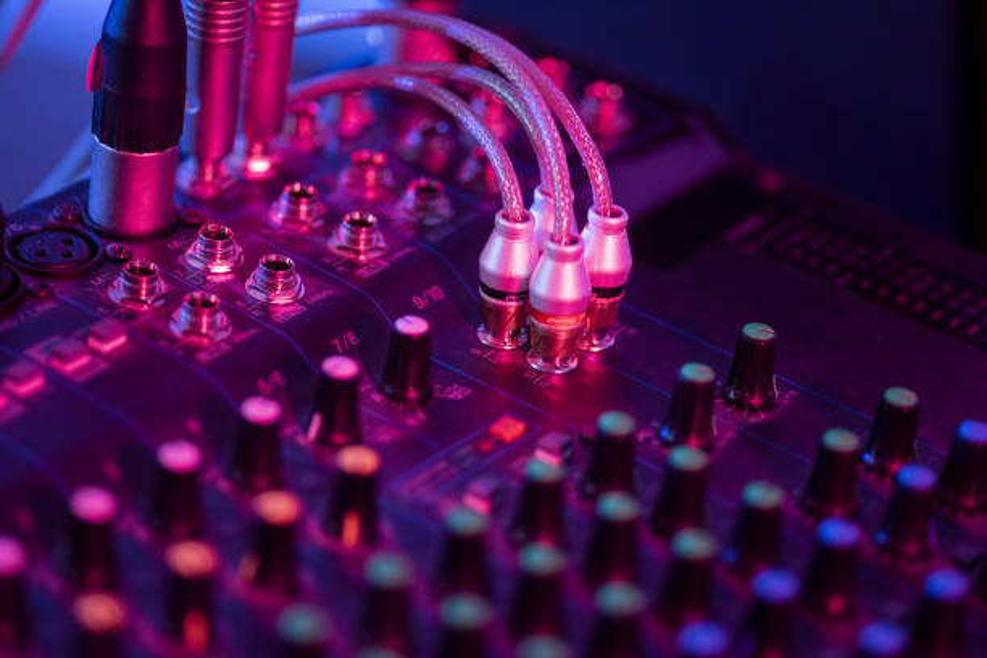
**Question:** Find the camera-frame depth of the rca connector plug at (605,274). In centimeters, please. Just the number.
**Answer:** 44.2

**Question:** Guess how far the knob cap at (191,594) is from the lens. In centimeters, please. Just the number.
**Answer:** 35.0

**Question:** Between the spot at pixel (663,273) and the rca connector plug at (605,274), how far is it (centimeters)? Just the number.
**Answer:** 5.3

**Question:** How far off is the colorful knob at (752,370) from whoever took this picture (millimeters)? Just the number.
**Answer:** 435

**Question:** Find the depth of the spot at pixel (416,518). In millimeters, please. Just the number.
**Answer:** 390

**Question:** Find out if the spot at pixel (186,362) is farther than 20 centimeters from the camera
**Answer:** yes

